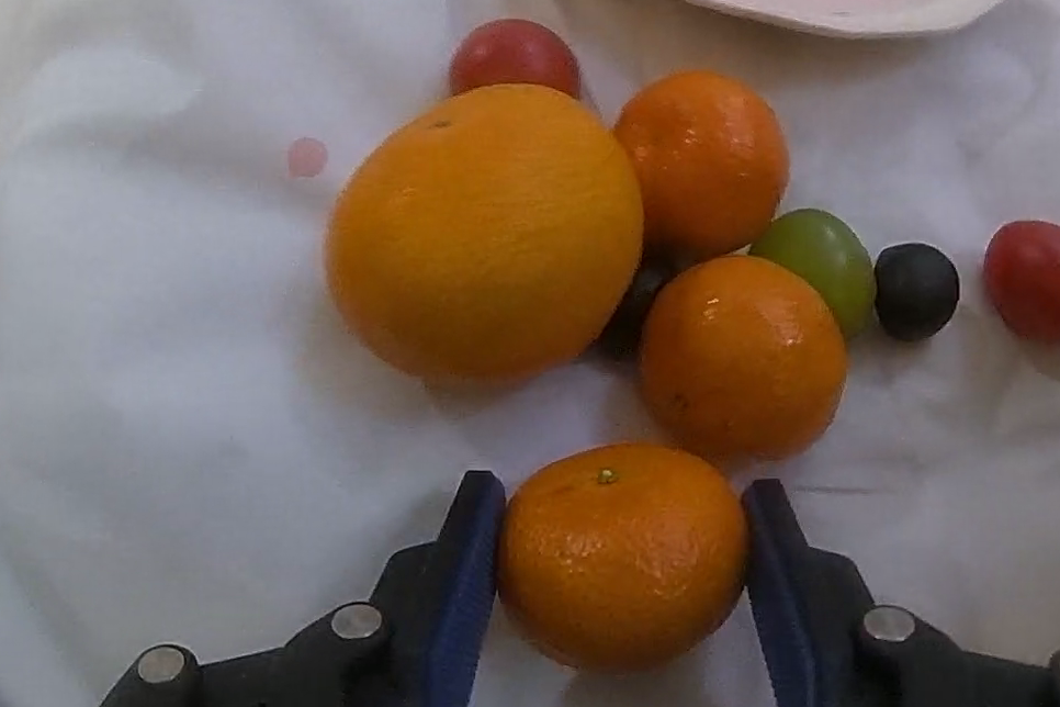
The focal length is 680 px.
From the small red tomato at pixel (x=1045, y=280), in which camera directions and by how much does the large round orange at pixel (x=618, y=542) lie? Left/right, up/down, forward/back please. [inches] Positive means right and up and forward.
-4, -2, -2
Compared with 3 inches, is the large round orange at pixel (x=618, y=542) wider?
nope
